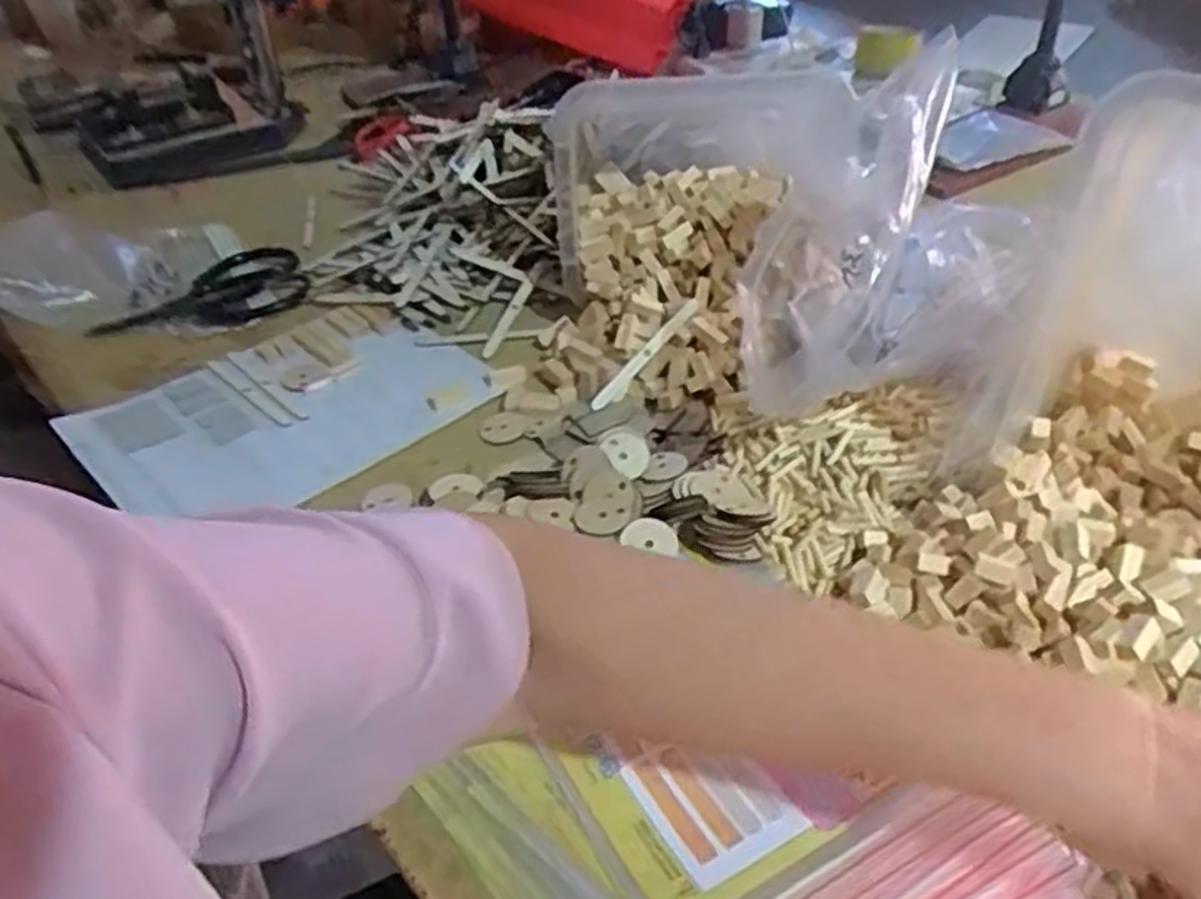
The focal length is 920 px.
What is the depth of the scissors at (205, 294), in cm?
78.4
